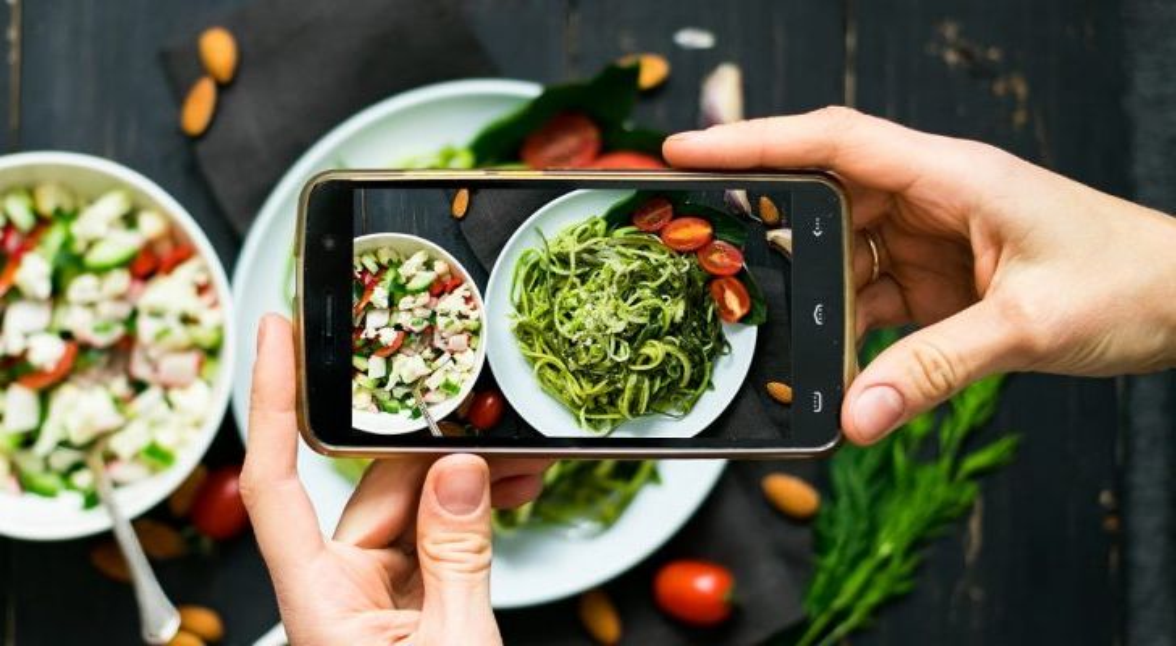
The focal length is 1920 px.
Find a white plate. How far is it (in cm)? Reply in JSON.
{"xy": [267, 293], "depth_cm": 90.2}
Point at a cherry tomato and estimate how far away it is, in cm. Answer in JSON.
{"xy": [695, 591], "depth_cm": 92.2}
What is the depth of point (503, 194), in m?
0.78
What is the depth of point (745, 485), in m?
0.94
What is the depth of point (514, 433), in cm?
77.4
